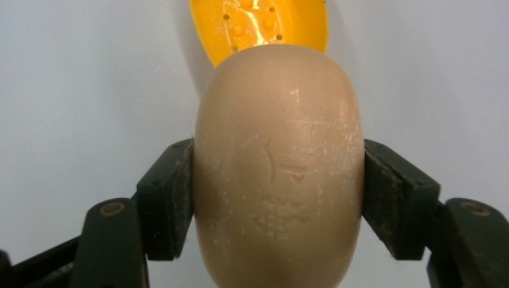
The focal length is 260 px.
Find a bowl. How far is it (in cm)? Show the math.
Pixel: (261, 24)
Endpoints: (198, 33), (328, 33)
Apparent size = 328 − 198 = 130 px
Actual size ≈ 8.2 cm
Distance = focal length × actual size ÷ apparent size = 260 × 8.2 ÷ 130 = 16.4 cm
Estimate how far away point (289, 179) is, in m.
0.070
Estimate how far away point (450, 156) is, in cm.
19.3
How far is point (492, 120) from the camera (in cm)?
19.6
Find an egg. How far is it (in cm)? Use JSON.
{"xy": [279, 168], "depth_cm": 7.0}
